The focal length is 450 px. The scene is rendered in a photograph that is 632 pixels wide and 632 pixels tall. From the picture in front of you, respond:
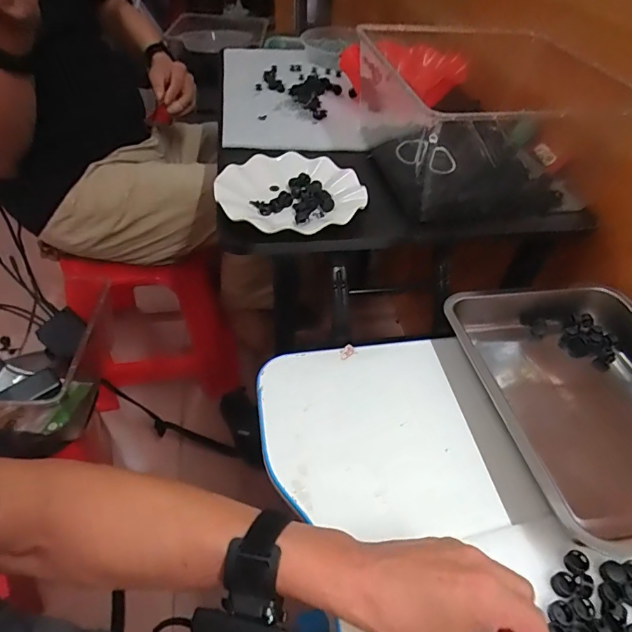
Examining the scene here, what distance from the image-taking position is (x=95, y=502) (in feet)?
1.037

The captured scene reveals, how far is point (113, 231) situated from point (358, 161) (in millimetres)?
476

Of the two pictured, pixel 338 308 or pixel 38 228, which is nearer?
pixel 338 308

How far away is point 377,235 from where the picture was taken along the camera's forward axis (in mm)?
546

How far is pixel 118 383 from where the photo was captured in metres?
1.141

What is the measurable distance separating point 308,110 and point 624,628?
2.568 ft

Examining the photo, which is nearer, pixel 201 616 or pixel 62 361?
pixel 201 616

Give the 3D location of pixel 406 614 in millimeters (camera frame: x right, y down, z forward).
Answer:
(57, 188, 286)

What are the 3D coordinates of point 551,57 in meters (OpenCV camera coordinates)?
(0.336, -0.367, 0.645)

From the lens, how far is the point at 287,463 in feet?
1.447

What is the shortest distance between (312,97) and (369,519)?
70.8 cm

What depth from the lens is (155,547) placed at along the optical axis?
31.1 centimetres

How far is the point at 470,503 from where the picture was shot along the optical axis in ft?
1.381

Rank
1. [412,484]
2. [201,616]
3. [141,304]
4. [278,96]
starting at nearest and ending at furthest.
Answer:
[201,616], [412,484], [278,96], [141,304]

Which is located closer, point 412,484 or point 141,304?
point 412,484

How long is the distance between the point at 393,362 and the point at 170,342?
1.142m

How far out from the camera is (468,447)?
0.465 meters

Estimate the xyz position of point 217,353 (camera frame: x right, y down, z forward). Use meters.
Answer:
(-0.266, 0.101, 1.220)

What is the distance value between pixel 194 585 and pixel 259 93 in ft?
2.612

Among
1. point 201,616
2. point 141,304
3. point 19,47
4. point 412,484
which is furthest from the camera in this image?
point 141,304

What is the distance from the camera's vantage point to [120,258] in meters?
0.916

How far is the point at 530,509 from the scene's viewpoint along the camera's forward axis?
415 millimetres

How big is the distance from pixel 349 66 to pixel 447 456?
0.718 meters
